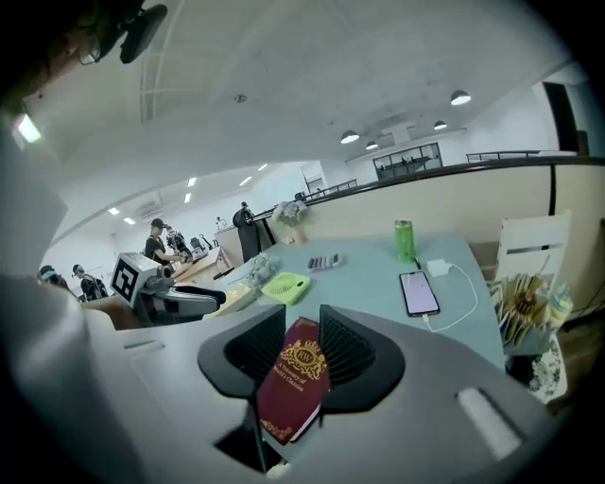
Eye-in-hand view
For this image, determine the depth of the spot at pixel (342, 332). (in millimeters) About 74 mm from the camera.
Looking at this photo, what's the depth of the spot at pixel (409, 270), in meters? 0.39 m, roughly.
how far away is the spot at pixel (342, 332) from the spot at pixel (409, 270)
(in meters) It comes to 0.44 m.
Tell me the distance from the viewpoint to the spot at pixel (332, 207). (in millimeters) It's roughly 792 mm from the lens.
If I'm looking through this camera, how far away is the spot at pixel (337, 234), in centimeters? About 84 cm from the camera.
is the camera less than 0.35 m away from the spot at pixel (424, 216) Nope.
